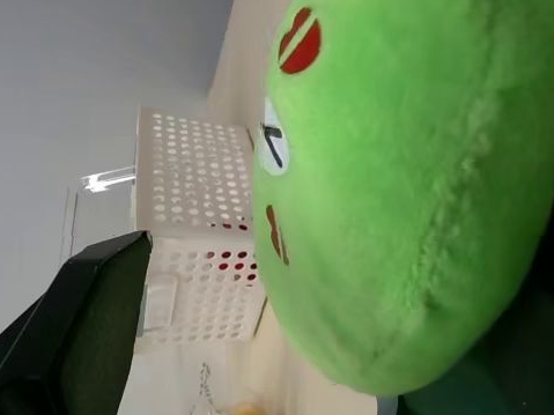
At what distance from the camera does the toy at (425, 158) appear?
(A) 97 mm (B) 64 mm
(B)

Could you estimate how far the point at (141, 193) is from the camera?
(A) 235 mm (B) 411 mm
(B)

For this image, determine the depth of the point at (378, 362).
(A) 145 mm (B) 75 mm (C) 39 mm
(B)

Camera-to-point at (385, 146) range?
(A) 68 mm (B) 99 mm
(A)

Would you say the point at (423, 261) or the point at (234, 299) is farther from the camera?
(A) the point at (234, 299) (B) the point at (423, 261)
(A)

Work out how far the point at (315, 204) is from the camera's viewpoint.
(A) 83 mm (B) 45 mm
(A)

